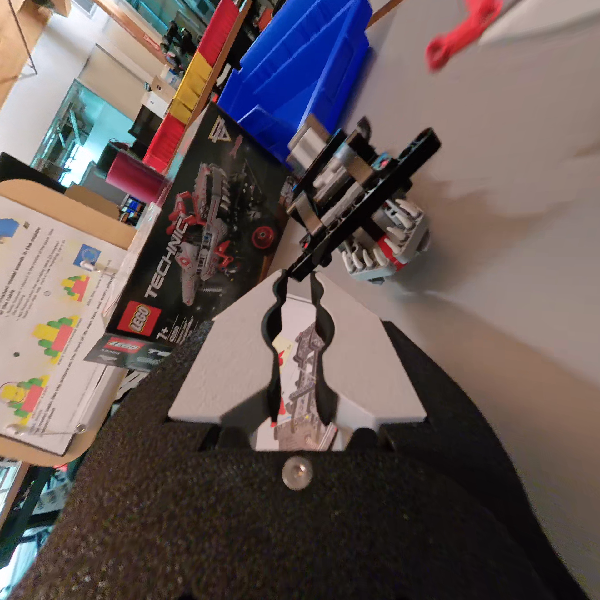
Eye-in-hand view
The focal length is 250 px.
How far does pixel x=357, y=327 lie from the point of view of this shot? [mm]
93 millimeters.

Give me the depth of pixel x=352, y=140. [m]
0.146 meters.

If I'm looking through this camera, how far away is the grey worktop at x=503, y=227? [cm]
15.7 centimeters.

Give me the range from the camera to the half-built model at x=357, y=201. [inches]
4.9 inches.

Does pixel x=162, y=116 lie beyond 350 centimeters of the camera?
Nope.

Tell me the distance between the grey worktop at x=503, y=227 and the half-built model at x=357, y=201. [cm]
10.4 centimeters.

